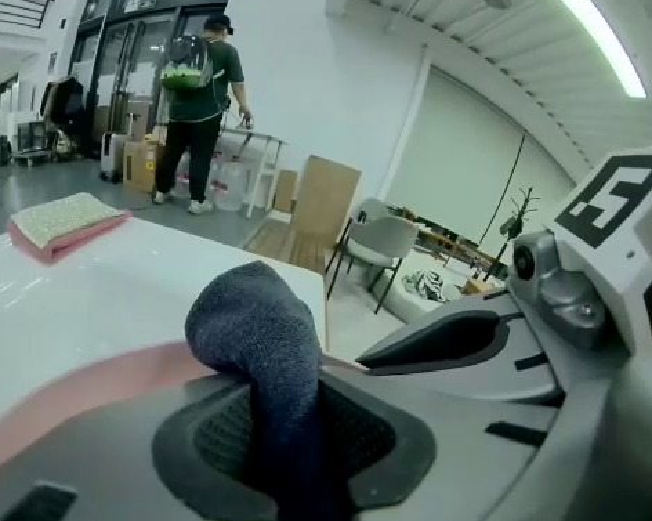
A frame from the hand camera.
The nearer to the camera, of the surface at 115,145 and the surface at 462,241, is the surface at 115,145.
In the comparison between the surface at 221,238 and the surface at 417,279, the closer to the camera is the surface at 221,238.
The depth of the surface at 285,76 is 1.84 m.
